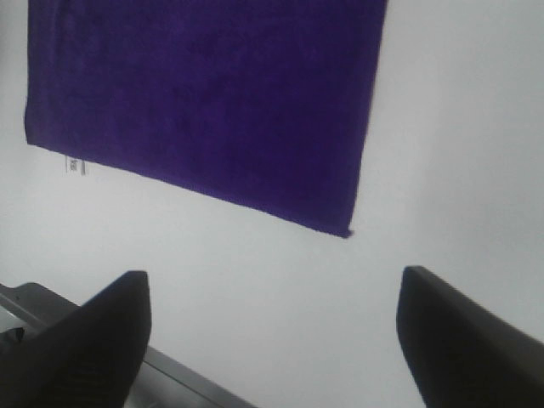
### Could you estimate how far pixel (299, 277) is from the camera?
About 0.274 m.

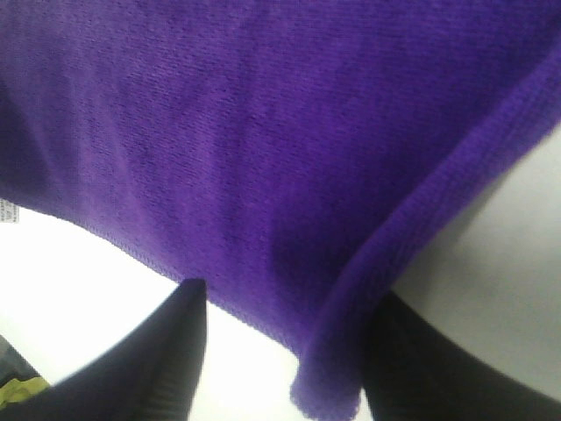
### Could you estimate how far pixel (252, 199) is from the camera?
About 0.136 m.

